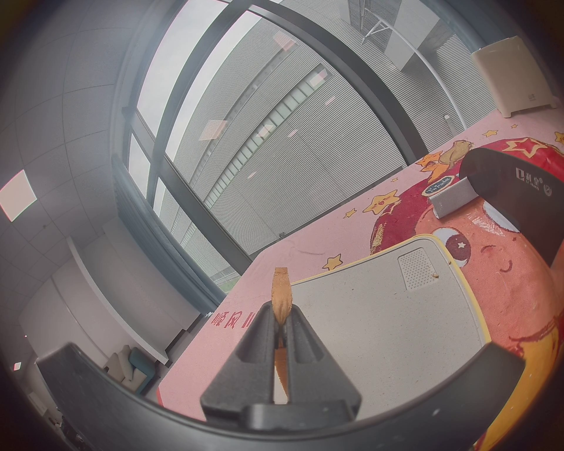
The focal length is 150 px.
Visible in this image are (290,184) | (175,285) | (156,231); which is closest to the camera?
(290,184)

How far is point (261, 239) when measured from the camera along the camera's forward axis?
1219mm

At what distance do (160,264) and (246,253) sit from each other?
5.975 ft

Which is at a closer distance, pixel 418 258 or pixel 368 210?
pixel 418 258

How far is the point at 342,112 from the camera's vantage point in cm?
59.4

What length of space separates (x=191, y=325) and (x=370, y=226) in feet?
11.882

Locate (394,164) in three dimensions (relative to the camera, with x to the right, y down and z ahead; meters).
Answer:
(0.558, -0.302, 0.617)

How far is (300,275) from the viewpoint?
0.262 m

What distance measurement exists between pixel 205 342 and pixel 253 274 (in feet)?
0.736

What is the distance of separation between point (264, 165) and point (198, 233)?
3.403 ft

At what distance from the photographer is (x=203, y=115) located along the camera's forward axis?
0.846 metres

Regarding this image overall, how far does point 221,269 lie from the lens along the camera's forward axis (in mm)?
1679

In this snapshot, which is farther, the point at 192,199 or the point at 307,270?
the point at 192,199

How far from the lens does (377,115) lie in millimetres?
539

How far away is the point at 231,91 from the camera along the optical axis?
2.307 feet

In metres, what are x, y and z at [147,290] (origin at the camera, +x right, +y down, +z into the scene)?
(-2.637, 1.278, 2.241)

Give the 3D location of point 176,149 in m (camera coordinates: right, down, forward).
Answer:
(-0.930, -0.667, 1.089)

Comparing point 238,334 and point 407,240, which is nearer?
point 407,240

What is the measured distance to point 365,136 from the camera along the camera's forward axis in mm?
613

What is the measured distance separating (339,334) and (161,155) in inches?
70.13

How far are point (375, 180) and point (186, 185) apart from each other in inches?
58.59

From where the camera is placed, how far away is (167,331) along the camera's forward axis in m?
2.197

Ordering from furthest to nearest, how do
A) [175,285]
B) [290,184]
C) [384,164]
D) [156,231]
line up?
[175,285] > [156,231] > [290,184] > [384,164]
